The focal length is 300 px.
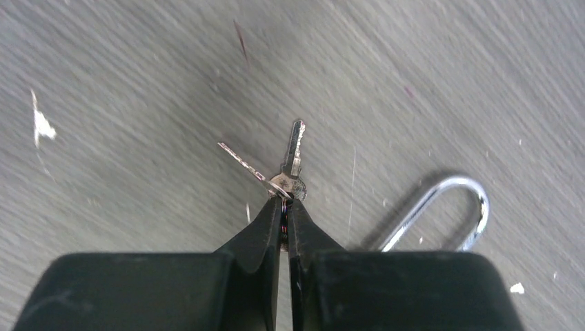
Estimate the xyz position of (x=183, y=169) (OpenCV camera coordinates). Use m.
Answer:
(-0.050, 0.000, 0.141)

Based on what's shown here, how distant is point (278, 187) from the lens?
0.147 meters

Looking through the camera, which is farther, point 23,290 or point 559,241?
point 559,241

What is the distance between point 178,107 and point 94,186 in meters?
0.053

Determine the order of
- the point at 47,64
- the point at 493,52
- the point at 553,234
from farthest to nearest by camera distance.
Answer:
1. the point at 553,234
2. the point at 493,52
3. the point at 47,64

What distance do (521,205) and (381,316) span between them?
19.6 centimetres

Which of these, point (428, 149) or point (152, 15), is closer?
point (152, 15)

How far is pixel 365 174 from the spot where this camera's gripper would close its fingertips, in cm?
4.6

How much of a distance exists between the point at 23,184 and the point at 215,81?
0.097 m

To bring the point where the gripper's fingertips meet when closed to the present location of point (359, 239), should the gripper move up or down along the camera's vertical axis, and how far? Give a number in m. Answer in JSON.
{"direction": "down", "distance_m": 0.021}

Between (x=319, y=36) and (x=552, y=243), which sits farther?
(x=552, y=243)

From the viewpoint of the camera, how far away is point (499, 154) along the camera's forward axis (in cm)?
16.6

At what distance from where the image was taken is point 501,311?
0.097ft

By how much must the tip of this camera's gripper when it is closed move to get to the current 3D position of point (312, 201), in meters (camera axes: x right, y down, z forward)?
(0.015, -0.002, 0.005)

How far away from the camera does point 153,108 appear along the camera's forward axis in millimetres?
133

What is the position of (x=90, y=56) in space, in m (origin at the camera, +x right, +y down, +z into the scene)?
(-0.084, -0.047, 0.125)

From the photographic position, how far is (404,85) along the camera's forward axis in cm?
14.9

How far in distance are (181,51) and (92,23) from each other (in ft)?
0.119

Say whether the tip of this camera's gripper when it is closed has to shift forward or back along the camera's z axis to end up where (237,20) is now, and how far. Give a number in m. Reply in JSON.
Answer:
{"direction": "back", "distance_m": 0.019}

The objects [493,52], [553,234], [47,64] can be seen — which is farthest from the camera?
[553,234]

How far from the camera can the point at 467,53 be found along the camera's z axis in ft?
0.492

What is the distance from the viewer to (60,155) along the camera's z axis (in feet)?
0.431

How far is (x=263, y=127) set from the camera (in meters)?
0.142

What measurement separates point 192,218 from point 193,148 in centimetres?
3.5

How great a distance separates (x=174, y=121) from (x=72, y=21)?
0.055 m

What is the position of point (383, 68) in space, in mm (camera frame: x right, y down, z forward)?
(46, -49, 145)

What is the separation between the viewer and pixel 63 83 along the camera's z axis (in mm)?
125
